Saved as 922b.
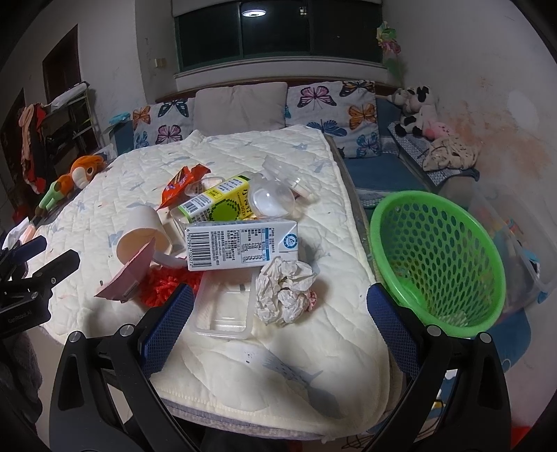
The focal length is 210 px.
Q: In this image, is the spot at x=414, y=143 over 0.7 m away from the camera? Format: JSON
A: {"result": true}
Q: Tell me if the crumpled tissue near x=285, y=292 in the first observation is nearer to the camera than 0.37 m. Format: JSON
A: {"result": true}
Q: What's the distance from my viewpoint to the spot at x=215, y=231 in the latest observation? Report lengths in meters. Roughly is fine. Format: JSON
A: {"result_m": 0.19}
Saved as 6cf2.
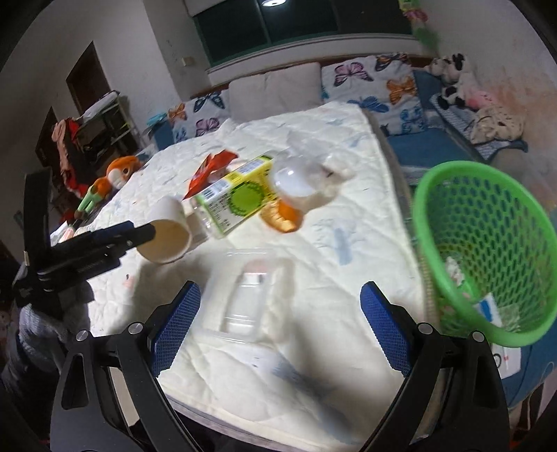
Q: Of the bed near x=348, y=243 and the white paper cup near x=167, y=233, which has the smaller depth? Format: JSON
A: {"result": "bed"}
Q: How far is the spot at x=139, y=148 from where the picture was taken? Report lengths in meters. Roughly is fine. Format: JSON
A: {"result_m": 1.75}
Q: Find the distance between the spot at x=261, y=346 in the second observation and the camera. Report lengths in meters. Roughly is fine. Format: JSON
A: {"result_m": 0.15}
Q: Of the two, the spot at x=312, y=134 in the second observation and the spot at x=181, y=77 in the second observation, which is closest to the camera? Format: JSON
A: {"result": "spot at x=312, y=134 in the second observation"}
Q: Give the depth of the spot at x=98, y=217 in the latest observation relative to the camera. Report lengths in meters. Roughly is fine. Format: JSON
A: {"result_m": 0.50}
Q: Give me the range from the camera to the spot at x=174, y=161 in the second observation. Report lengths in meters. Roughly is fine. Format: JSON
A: {"result_m": 0.57}
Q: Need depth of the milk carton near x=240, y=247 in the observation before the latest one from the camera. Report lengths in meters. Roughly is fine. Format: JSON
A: {"result_m": 0.19}
